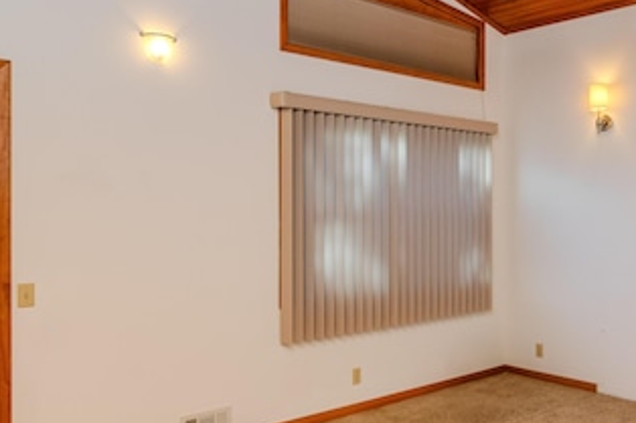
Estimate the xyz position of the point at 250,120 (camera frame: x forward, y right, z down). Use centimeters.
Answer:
(445, -39, -55)

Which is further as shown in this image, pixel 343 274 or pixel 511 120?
pixel 511 120

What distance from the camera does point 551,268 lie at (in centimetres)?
540

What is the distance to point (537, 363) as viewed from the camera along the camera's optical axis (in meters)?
5.51

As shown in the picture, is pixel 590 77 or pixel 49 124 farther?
pixel 590 77

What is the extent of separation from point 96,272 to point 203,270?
600 mm

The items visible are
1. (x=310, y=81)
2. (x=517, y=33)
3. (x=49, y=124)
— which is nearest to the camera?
(x=49, y=124)

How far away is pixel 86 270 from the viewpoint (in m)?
3.85

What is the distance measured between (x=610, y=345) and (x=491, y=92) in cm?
236

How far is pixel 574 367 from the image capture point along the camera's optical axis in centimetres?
517

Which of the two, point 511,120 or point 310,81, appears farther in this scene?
point 511,120

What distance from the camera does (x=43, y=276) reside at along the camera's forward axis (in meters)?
3.73

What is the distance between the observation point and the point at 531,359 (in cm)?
557

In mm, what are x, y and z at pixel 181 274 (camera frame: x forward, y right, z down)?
(4148, -763, 376)

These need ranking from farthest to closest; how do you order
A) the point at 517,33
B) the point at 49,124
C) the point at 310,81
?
the point at 517,33
the point at 310,81
the point at 49,124

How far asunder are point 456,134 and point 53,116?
293 cm

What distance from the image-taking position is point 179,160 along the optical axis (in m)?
4.17

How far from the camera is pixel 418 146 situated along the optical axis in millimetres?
5209

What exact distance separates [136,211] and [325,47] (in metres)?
1.75

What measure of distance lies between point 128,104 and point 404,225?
2.08 metres

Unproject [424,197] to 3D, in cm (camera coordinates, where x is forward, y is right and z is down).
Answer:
(524, 83, -11)

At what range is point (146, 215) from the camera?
159 inches

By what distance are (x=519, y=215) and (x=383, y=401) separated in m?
2.00
